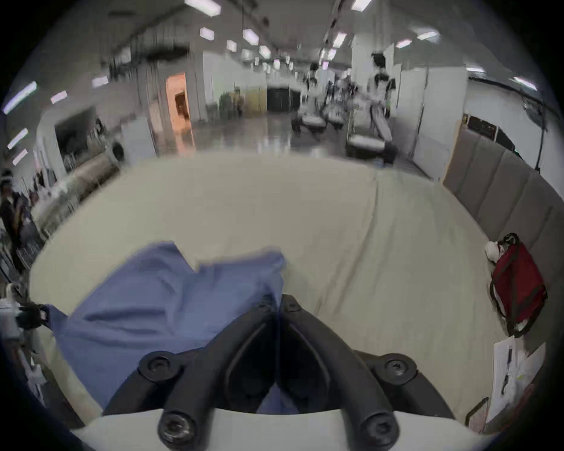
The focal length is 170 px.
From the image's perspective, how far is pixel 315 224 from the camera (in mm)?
377

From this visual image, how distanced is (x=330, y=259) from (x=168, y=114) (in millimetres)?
8411

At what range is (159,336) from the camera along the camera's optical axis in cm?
13.2

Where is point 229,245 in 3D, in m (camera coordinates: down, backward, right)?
(0.041, -0.329, -0.105)

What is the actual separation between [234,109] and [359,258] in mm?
7175

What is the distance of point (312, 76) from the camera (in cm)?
236.7

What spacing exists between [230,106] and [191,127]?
5.639 feet

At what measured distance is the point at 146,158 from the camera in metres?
1.985

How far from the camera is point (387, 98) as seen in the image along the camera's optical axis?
1.435 metres

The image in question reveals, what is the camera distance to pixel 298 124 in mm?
3015

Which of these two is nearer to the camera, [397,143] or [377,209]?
[377,209]

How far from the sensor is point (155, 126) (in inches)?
198.88

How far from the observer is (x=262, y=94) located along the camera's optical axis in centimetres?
592.8

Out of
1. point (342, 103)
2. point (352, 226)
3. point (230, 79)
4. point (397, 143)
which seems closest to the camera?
point (352, 226)

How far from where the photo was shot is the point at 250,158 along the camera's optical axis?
72.5cm

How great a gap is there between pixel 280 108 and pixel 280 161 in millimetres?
7584

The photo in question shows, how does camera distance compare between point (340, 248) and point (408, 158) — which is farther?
point (408, 158)

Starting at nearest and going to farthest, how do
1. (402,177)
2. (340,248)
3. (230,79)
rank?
(340,248) < (402,177) < (230,79)

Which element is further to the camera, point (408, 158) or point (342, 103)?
point (342, 103)

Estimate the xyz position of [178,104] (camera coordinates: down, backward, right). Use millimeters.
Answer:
(-5145, -5130, -4388)

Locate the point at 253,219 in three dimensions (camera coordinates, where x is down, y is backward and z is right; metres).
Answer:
(-0.014, -0.391, -0.067)

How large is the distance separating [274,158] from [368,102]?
71.41 inches

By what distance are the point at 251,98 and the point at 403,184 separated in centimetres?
783.2
